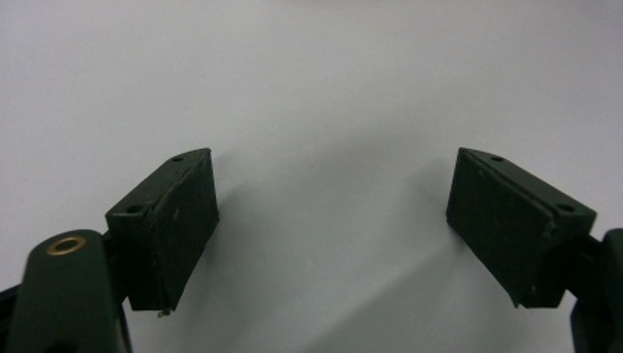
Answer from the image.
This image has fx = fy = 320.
Distance from camera to the surface at (490, 241): does it exceed 2 inches? Reply YES or NO.
YES
Estimate the camera's range to the surface at (165, 305).
Its depth is about 2.6 inches.
Find the distance between the surface at (532, 299) and the camera.
Estimated at 2.5 inches.
So how far away from us is the surface at (538, 211) in this picture?
2.4 inches or so.
Judge whether the surface at (171, 240) lies more than 1.2 inches away from the camera. Reply YES or NO.
YES
How far away does the surface at (515, 218) sit from the point where this was shot?
The surface at (515, 218) sits about 2.7 inches away.
distance camera the surface at (147, 237)
That's 2.4 inches.
What's the length of the vector from the surface at (490, 241) to the surface at (147, 237)?
I get 3.0 inches.
